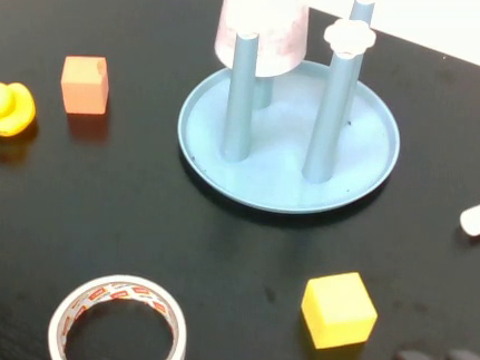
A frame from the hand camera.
Q: If each half of the frame held a separate inventory, which half's inventory, right or left, would contain the yellow rubber duck?
A: left
Q: Gust hitting the orange block at pixel <85, 75> on its centre-facing side: would it move right or left in the photo?
A: left
Q: For a grab at the centre of this view, which way should the robot correct to get the yellow cube at pixel <338, 307>, left or right?
A: right
Q: If you cropped inward from the right edge of this photo, which would be cut off first, the orange block at pixel <85, 75> or the yellow rubber duck?
A: the orange block
Q: Would you need to add to the yellow cube at pixel <338, 307>'s x-coordinate to reach the centre's x?
A: no
